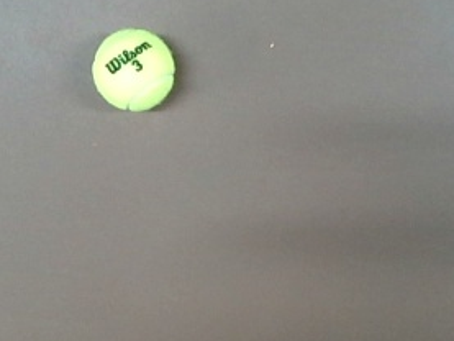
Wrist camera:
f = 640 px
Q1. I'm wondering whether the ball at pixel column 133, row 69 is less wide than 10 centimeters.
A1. yes

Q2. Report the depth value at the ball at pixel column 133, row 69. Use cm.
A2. 51.4

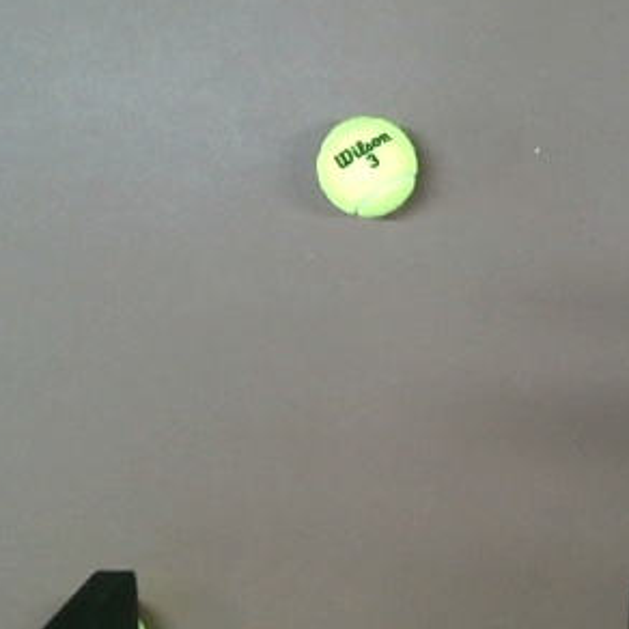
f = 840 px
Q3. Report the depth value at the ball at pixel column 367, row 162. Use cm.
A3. 55.3

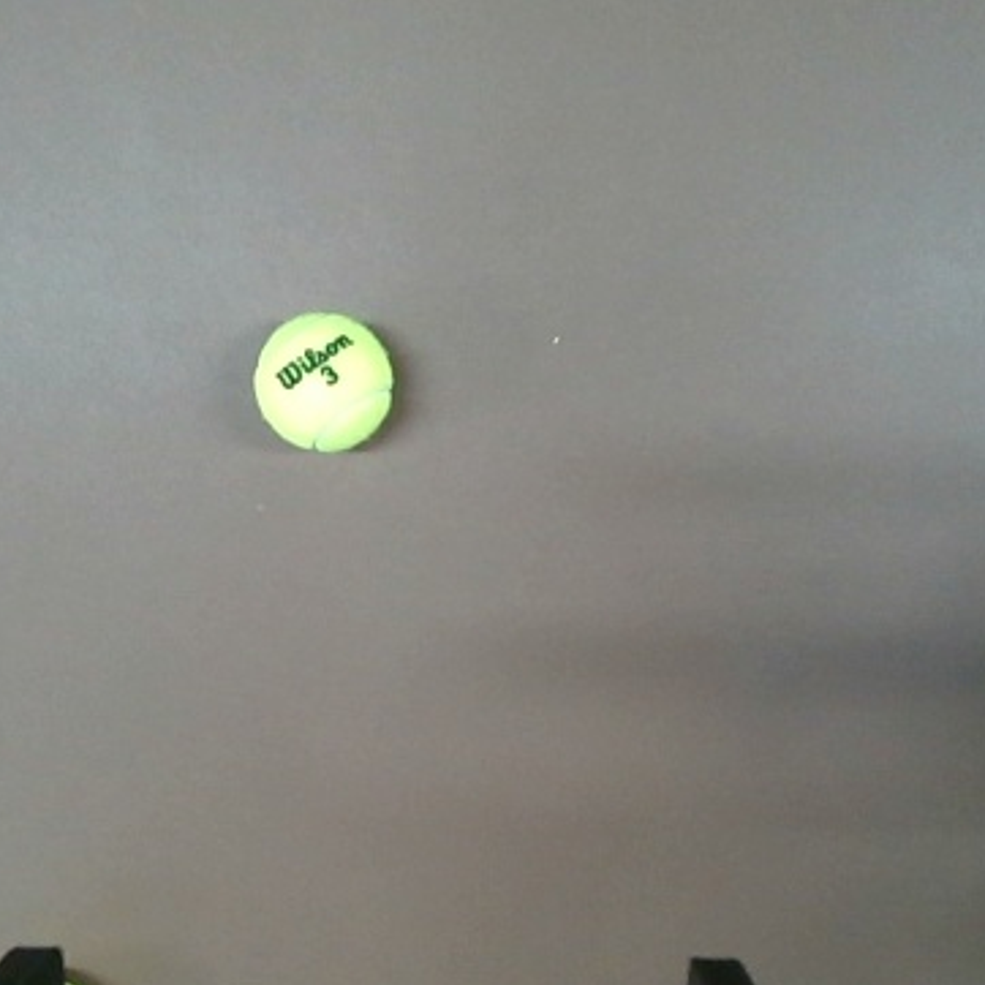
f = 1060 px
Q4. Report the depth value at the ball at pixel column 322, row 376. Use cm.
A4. 50.6

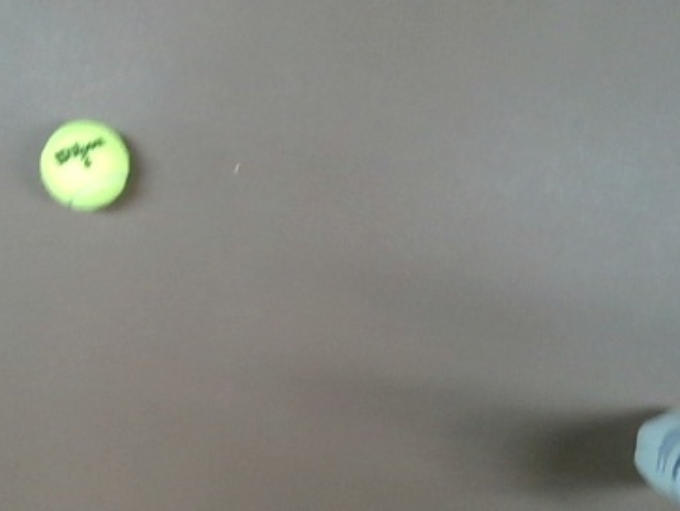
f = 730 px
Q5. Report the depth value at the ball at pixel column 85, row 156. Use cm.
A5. 55.7

